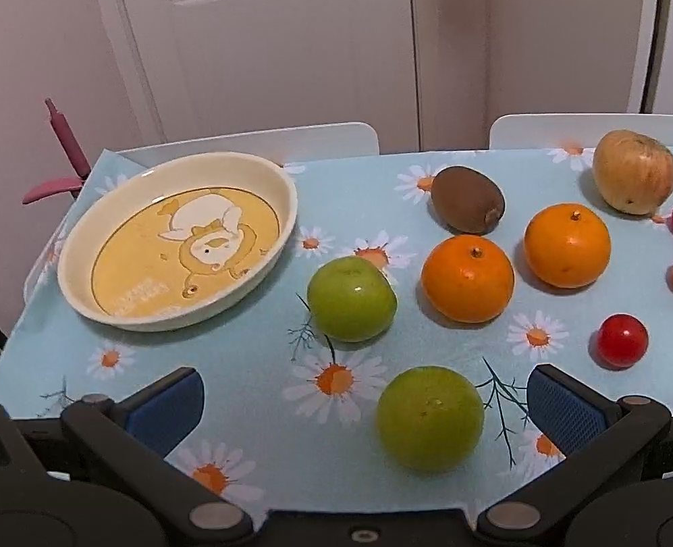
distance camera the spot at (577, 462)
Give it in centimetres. Somewhere near 7.1 cm.
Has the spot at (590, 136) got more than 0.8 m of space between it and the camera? no
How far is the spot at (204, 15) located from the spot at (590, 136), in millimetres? 1089 mm or so.
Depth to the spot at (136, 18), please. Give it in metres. 1.158 m, roughly.
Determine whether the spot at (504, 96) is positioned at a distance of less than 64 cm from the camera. no
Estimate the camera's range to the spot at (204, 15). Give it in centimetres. Looks like 116.0 cm.
